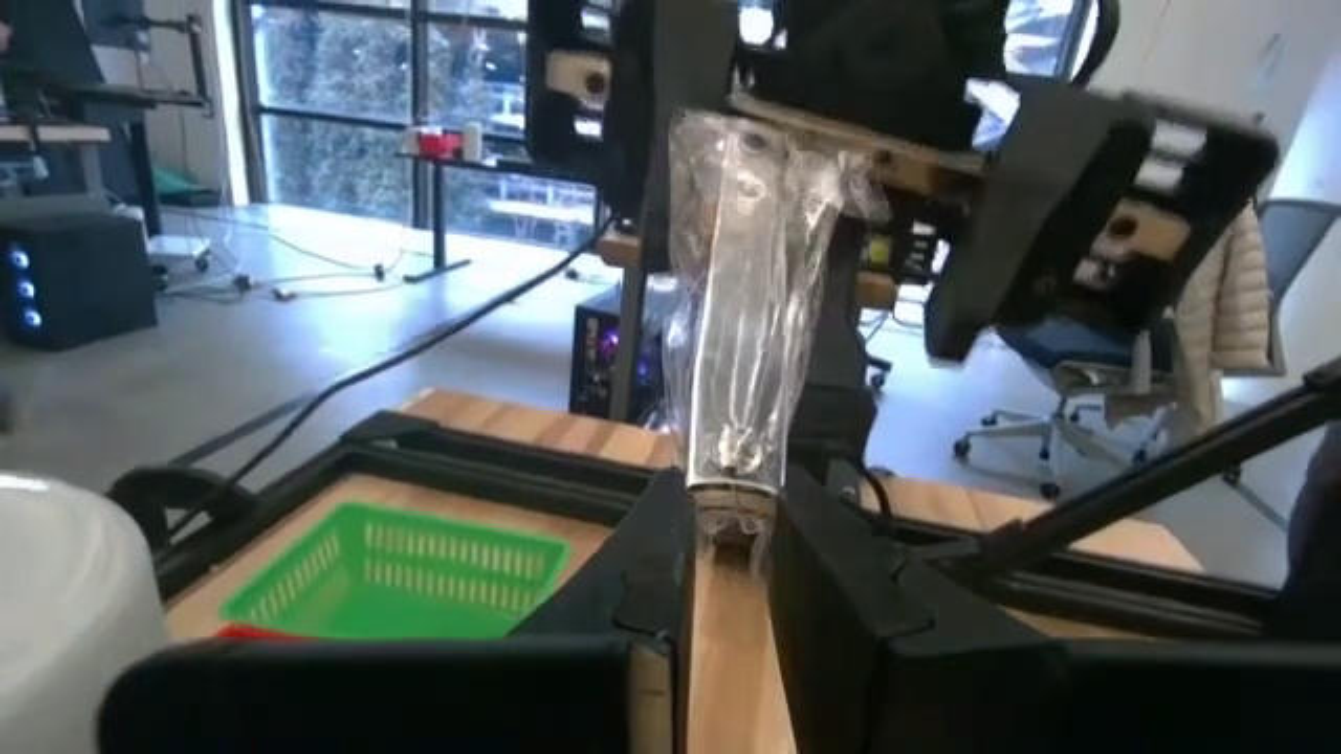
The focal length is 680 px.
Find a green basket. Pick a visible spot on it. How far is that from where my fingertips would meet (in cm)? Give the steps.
Where the fingertips would meet: pixel (738, 502), depth ≈ 11.0 cm
Green basket: pixel (392, 574), depth ≈ 43.0 cm
Forward = object depth − fingertip depth = 43.0 − 11.0 = 32.0 cm
Right of the fingertips ≈ -19.0 cm
Down from the fingertips ≈ 10.2 cm
Total distance = √(forward² + right² + down²) = √(32.0² + (-19.0)² + 10.2²) = 38.6 cm
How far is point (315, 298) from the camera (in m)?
3.700
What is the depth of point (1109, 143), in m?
0.150
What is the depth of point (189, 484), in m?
0.455
